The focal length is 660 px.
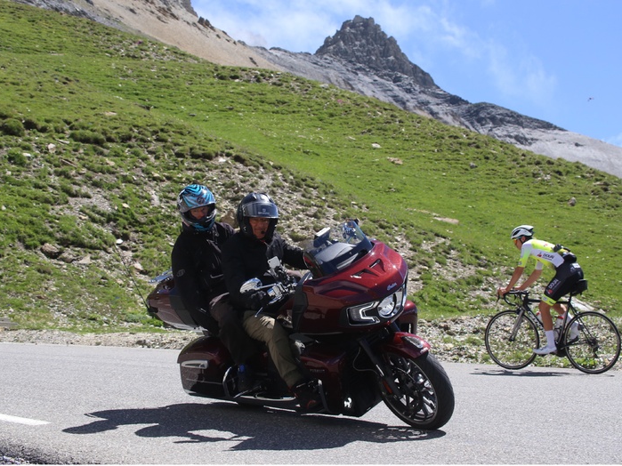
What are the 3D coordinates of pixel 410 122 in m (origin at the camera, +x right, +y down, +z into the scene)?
(9.21, -10.24, 61.34)

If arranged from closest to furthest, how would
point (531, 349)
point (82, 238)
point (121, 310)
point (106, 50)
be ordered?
point (531, 349) → point (121, 310) → point (82, 238) → point (106, 50)

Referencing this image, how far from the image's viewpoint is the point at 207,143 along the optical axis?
1453 inches

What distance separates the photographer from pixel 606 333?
10.9 metres

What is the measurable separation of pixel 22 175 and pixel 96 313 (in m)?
10.7

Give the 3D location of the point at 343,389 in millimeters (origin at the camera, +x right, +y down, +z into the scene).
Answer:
(286, 1401, 5922)

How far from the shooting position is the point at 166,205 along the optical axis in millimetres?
28145

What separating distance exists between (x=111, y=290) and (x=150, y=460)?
16.6 meters

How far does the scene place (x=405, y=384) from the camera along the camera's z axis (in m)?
5.75

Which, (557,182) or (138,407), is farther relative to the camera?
(557,182)

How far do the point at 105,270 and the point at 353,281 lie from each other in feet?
58.5

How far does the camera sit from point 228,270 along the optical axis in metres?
6.35

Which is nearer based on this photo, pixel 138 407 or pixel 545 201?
pixel 138 407

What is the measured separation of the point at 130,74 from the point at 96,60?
657 centimetres

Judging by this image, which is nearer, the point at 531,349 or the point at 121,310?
the point at 531,349

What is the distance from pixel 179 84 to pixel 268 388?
60.5m

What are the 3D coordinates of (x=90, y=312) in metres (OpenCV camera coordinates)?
(-6.21, 2.24, 18.69)

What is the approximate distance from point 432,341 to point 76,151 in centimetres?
2287

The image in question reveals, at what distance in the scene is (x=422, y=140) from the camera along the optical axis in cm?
5574

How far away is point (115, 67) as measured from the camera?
2577 inches

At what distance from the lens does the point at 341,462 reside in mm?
4676

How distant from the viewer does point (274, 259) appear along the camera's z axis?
632 cm

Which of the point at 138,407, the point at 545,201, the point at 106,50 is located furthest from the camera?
the point at 106,50
